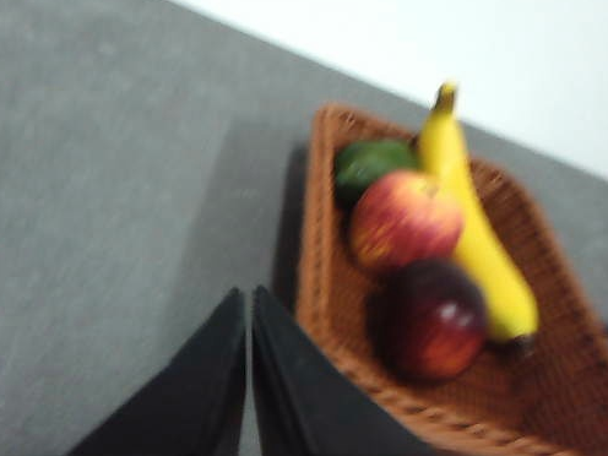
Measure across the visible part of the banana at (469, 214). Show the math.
Physical span ≈ 18.6 cm
Edge pixels: (431, 110), (517, 341)
Span in pixels = √((517 − 431)² + (341 − 110)²) = 246 px
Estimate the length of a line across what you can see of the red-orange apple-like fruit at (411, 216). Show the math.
Physical span ≈ 7.5 cm
Edge pixels: (348, 234), (458, 203)
Span in pixels = √((458 − 348)² + (234 − 203)²) = 114 px
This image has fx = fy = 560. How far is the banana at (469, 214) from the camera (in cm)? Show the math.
Distance = focal length × physical span ÷ span in pixels = 560 × 18.6 ÷ 246 = 42.3 cm
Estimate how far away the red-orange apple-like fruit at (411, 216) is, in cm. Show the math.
Distance = focal length × physical span ÷ span in pixels = 560 × 7.5 ÷ 114 = 36.8 cm
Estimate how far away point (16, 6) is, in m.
0.551
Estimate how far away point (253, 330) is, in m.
0.120
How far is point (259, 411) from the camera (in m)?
0.114
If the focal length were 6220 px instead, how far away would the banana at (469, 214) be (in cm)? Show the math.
Distance = focal length × physical span ÷ span in pixels = 6220 × 18.6 ÷ 246 = 470.3 cm
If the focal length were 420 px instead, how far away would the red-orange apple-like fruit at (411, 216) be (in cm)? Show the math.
Distance = focal length × physical span ÷ span in pixels = 420 × 7.5 ÷ 114 = 27.6 cm
